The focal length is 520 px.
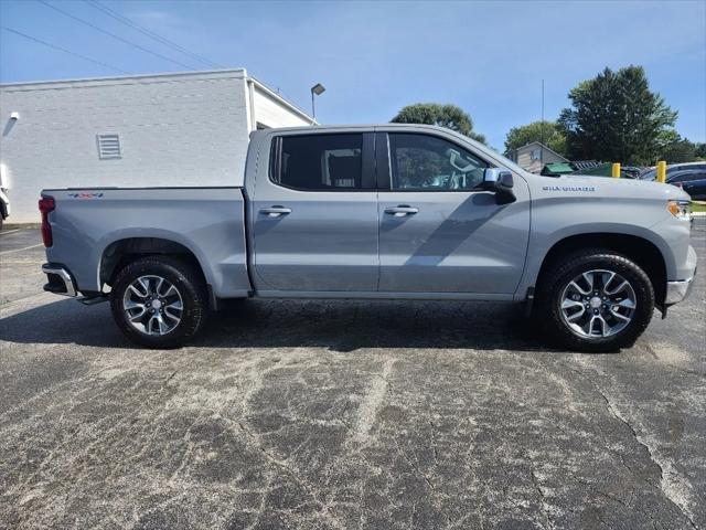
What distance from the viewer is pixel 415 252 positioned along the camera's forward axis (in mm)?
4453

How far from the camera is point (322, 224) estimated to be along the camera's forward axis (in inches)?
177

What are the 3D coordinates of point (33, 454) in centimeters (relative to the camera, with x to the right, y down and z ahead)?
(-186, 110, 304)

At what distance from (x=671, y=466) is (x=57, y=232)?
198 inches

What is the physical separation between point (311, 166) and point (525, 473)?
299cm

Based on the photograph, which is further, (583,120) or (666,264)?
(583,120)

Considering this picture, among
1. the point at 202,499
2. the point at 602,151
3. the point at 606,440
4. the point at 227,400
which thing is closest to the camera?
the point at 202,499

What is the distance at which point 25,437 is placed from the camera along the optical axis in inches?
128

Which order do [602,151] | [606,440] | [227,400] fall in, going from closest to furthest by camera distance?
[606,440] < [227,400] < [602,151]

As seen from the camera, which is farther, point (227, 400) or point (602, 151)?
point (602, 151)

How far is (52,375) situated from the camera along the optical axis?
4254mm

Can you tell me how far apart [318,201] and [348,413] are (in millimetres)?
1863

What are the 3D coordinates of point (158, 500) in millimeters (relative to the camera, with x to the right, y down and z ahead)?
(-961, 1163, 2586)

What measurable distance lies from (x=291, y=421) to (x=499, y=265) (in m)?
2.16

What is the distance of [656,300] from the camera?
4.48 meters

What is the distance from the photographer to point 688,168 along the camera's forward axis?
24672 mm

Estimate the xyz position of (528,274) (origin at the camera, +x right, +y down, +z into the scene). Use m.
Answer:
(1.48, 0.08, 4.40)

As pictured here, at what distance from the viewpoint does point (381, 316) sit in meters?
5.71

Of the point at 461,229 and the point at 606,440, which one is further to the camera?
the point at 461,229

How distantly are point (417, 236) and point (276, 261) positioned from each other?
1.24 meters

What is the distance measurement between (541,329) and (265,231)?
2.61m

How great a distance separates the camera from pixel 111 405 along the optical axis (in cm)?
364

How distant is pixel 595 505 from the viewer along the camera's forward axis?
2500 millimetres
